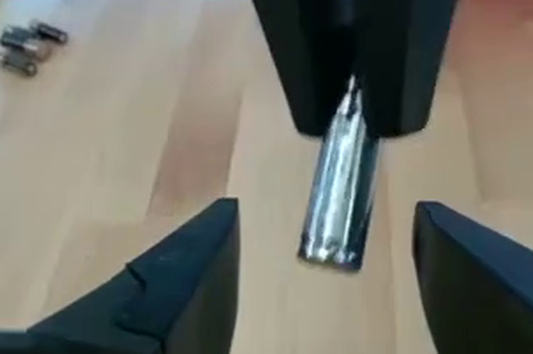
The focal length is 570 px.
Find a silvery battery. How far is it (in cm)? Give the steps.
Location: (339, 187)
Endpoints: (328, 265), (361, 98)
Apparent span = sqrt((361 - 328)^2 + (265 - 98)^2) = 170 px
True span: about 2.8 cm
Distance from the camera = focal length * true span / apparent span = 570 * 2.8 / 170 = 9.4 cm
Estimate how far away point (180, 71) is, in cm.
41.4
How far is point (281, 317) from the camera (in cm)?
27.8
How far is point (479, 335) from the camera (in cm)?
7.7
